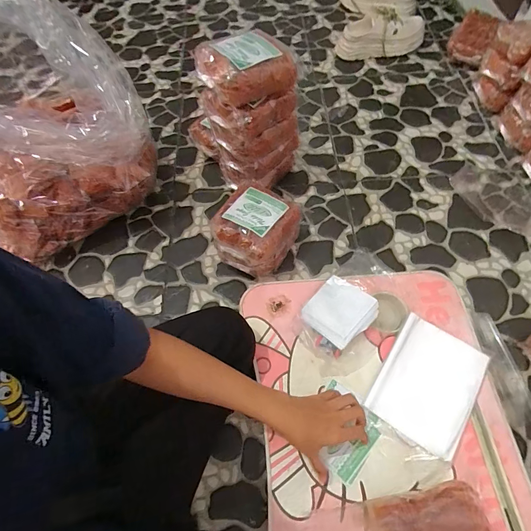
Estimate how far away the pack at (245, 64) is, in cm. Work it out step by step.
Edges: (199, 78), (291, 54)
Actual span ≈ 16.7 cm
Span in pixels = √((291 − 199)² + (78 − 54)²) = 95 px
Focal length ≈ 330 px
Depth = focal length × actual span / span in pixels = 330 × 16.7 / 95 = 58.0 cm
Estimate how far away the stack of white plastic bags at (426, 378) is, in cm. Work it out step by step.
Edges: (456, 337), (403, 438)
Actual span ≈ 18.0 cm
Span in pixels = √((456 − 403)² + (438 − 337)²) = 114 px
Depth = focal length × actual span / span in pixels = 330 × 18.0 / 114 = 52.1 cm
